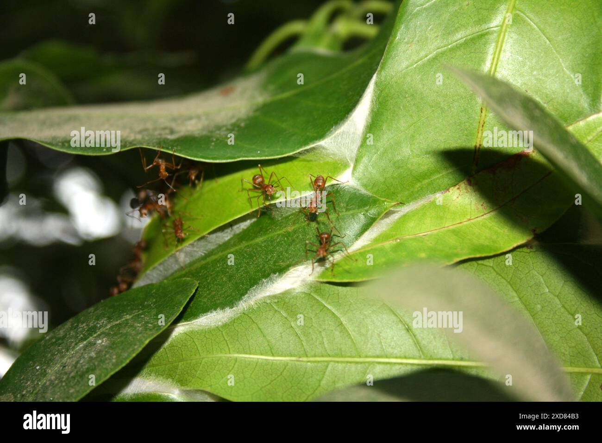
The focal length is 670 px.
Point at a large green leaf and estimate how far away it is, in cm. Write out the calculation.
Location: (350, 341)
Edges: (144, 356), (596, 370)
Apparent span = √((596 - 144)² + (370 - 356)²) = 452 px
Actual span ≈ 10.3 cm
Distance from the camera = focal length × actual span / apparent span = 670 × 10.3 / 452 = 15.3 cm
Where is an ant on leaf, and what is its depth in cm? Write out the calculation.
Location: (264, 186)
Edges: (247, 194), (285, 176)
Apparent span = √((285 - 247)² + (194 - 176)²) = 42 px
Actual span ≈ 1.0 cm
Distance from the camera = focal length × actual span / apparent span = 670 × 1.0 / 42 = 16.0 cm
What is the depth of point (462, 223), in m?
0.150
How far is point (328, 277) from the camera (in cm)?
14.9
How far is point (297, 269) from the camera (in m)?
0.151
